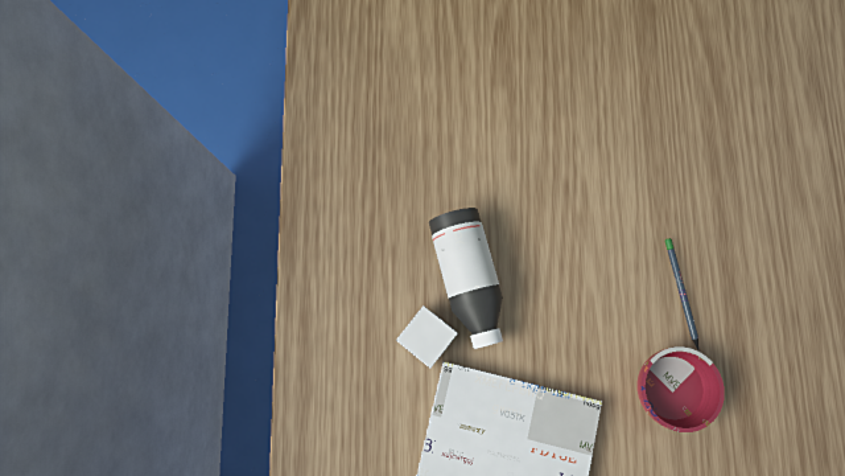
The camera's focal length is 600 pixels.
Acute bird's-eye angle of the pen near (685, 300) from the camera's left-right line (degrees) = 79
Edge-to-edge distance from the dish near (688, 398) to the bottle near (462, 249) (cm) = 14.1
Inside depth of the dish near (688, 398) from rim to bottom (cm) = 2.5
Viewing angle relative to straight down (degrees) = 11
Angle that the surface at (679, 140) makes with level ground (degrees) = 0
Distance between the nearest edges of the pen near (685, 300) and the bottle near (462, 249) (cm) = 18.9
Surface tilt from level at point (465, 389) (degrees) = 0
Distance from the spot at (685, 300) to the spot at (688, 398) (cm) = 9.9
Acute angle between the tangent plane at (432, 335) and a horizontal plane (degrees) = 0
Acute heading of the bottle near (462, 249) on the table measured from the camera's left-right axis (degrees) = 76
